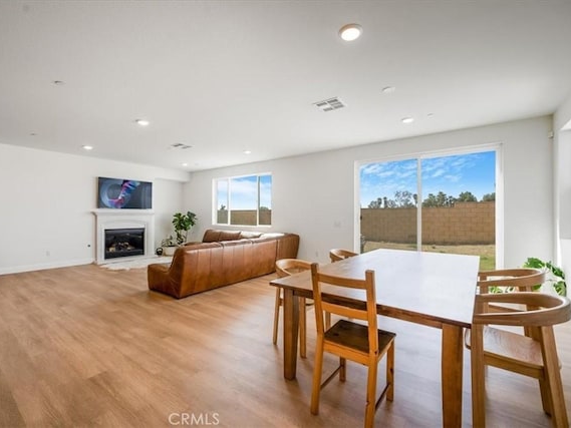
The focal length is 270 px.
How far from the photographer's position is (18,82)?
2.77 m

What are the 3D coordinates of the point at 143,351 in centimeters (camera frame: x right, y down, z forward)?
(-129, 124, 242)

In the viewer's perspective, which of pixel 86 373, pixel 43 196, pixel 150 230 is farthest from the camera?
pixel 150 230

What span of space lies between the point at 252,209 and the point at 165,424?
6211 millimetres

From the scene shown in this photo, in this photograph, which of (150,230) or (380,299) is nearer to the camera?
(380,299)

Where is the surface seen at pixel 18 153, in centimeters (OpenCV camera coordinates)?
(-551, -124, 541)

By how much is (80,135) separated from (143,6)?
4.00m

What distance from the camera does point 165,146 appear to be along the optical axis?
5.60 m

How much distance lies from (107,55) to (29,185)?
5090 mm

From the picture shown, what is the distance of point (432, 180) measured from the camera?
196 inches

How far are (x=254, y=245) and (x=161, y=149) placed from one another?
305 centimetres

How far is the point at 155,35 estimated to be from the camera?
209cm

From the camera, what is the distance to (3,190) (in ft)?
17.1

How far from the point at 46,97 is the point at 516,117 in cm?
624

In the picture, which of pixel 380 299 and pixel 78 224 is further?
pixel 78 224

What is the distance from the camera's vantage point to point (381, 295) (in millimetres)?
1655

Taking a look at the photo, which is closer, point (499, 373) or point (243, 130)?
point (499, 373)

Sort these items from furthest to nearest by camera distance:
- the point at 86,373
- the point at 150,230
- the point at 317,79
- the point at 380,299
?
the point at 150,230 → the point at 317,79 → the point at 86,373 → the point at 380,299

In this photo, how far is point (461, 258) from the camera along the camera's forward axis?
10.00 ft

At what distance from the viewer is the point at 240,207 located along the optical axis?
7.94m

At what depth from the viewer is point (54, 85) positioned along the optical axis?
2.85 meters

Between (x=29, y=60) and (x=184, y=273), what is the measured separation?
2.78 meters

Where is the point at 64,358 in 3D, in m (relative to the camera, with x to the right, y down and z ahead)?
(-1.89, 1.24, 2.26)
